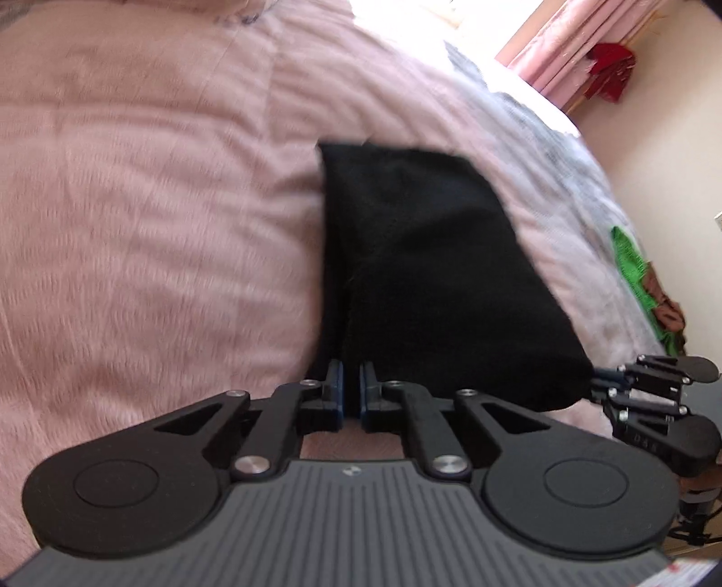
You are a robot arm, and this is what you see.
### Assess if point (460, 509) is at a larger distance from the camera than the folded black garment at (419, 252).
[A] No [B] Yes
A

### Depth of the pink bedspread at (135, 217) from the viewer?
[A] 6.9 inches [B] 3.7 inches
A

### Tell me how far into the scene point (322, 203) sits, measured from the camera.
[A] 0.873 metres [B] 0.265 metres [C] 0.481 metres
B

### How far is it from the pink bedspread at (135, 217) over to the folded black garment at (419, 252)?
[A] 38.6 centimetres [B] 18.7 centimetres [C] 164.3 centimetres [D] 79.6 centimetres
B

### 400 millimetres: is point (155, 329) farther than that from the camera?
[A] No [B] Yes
A

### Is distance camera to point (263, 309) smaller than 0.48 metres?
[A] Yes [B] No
A

